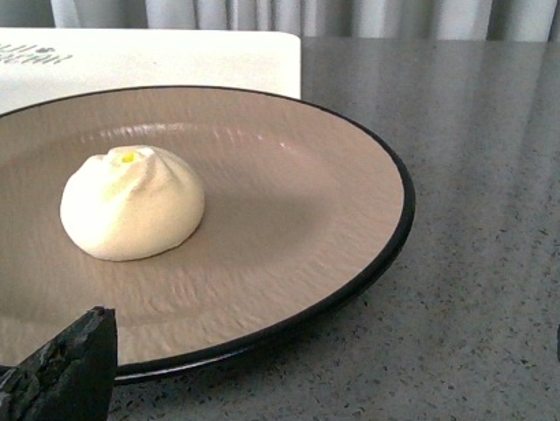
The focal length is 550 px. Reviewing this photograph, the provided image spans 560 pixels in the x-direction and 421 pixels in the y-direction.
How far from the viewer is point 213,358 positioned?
0.486 ft

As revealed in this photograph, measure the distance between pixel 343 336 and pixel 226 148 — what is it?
0.130m

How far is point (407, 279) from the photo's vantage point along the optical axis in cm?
25.1

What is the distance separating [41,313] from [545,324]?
20.2cm

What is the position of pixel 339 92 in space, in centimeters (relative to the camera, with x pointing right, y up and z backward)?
(5.3, 10.5, -48.0)

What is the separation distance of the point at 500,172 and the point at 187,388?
0.246m

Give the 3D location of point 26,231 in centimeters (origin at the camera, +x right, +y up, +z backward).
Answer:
(-11.5, -1.0, -24.7)

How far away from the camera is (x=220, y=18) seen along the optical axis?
24.94 inches

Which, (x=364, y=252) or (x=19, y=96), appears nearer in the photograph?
(x=364, y=252)

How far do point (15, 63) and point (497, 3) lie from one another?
54.7 centimetres

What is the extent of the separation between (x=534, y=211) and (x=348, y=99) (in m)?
0.206

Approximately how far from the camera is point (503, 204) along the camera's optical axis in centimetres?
31.2

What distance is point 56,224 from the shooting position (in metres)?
0.253

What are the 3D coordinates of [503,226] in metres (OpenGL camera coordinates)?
(0.120, -0.008, -0.292)

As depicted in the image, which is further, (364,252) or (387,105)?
(387,105)

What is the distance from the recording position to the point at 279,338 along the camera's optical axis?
0.518 ft

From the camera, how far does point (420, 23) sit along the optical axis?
26.10 inches

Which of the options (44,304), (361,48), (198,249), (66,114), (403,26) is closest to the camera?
(44,304)

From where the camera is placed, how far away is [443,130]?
16.00 inches

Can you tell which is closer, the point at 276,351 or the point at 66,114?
the point at 276,351

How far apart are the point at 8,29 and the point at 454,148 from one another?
537mm

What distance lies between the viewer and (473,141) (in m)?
0.389

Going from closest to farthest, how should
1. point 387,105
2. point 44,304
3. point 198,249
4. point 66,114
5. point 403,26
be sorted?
point 44,304, point 198,249, point 66,114, point 387,105, point 403,26
